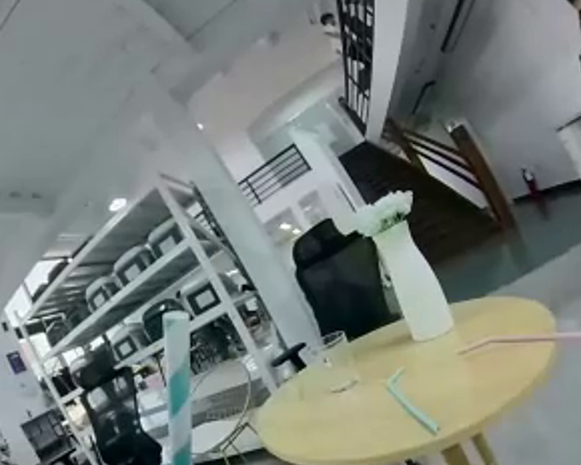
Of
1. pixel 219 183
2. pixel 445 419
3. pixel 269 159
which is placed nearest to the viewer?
pixel 445 419

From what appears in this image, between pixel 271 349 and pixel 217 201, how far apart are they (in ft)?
3.51

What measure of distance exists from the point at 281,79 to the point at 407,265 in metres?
7.47

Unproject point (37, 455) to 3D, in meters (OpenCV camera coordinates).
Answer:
(-3.982, 3.447, 2.787)

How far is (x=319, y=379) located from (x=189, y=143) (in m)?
1.98

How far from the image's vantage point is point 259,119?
7.47 meters

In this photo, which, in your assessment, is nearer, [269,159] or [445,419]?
[445,419]

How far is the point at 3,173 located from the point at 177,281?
1.72 metres

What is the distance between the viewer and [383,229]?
64.3 cm

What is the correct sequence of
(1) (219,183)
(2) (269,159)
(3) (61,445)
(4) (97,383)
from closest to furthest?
(4) (97,383) → (1) (219,183) → (3) (61,445) → (2) (269,159)

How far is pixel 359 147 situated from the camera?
6891 mm

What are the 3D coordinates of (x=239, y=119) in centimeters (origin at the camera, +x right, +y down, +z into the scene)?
(-107.3, -267.9, 737.4)

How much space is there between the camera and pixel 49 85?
65.00 inches

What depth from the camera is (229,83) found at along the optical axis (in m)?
7.35

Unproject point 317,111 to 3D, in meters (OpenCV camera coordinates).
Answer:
(0.688, -2.776, 7.486)

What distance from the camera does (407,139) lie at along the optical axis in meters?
5.34

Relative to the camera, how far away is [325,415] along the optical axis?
466mm

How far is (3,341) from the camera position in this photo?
343.3cm

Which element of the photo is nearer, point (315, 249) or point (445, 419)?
point (445, 419)

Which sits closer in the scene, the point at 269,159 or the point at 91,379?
the point at 91,379

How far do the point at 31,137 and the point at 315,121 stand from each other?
638.8 cm

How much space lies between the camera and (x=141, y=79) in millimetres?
2255

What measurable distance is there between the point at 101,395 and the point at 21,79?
84.42 inches
